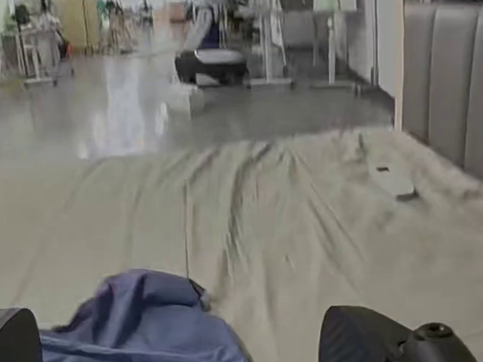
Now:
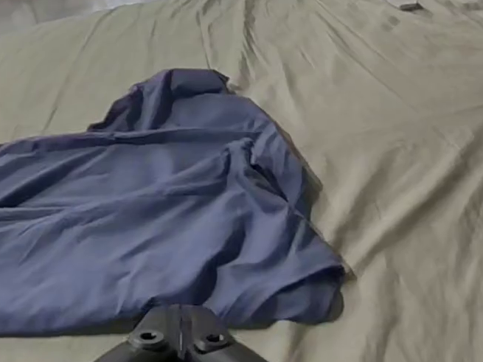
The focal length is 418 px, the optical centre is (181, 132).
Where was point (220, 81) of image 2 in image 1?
[195, 293]
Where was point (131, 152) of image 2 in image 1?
out of view
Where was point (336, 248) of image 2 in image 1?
out of view
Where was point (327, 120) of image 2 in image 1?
[303, 354]
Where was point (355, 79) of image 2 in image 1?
[339, 297]
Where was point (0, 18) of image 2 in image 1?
out of view
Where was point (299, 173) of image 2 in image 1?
out of view
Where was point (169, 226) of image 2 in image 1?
out of view
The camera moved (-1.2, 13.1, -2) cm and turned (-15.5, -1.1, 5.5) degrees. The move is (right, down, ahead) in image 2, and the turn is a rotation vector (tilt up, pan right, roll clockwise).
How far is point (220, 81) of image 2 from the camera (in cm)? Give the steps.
Same point in image 1: (195, 293)
Lens distortion: too large to triangulate
Estimated depth ≈ 57.7 cm
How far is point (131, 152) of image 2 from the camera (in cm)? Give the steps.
Same point in image 1: out of view, so can't triangulate
Estimated depth ≈ 50.1 cm
